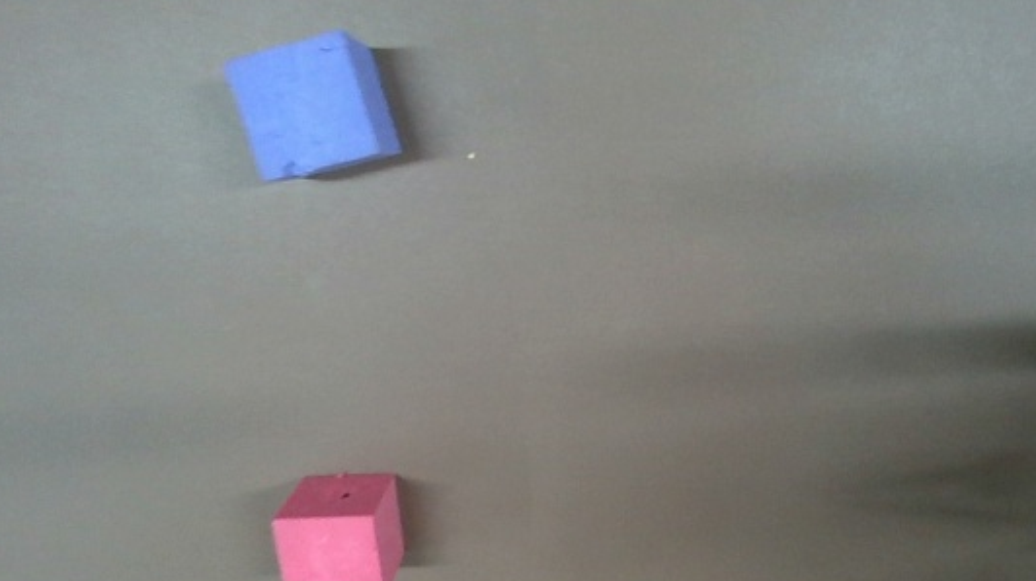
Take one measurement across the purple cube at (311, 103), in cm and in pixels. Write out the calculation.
Actual size: about 6.1 cm
Endpoints: (293, 43), (332, 171)
Size in pixels = sqrt((332 - 293)^2 + (171 - 43)^2) = 134 px
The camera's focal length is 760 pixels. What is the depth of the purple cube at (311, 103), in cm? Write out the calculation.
Depth = focal length * actual size / size in pixels = 760 * 6.1 / 134 = 34.6 cm
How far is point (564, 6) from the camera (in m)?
0.410
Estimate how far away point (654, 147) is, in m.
0.434
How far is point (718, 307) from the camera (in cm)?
46.3
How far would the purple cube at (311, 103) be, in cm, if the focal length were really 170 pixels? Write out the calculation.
Depth = focal length * actual size / size in pixels = 170 * 6.1 / 134 = 7.7 cm
